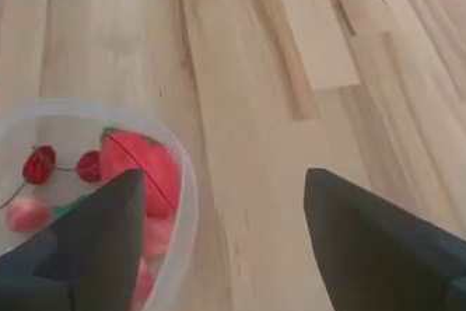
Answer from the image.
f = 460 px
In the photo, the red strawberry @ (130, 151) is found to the left of the gripper.
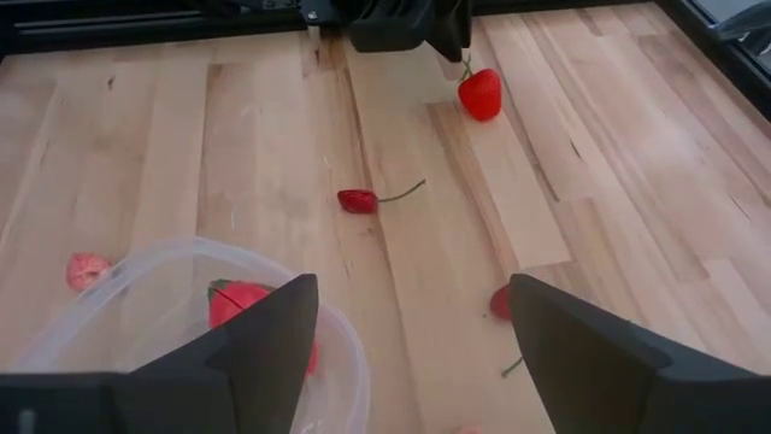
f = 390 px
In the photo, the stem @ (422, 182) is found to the right of the gripper.
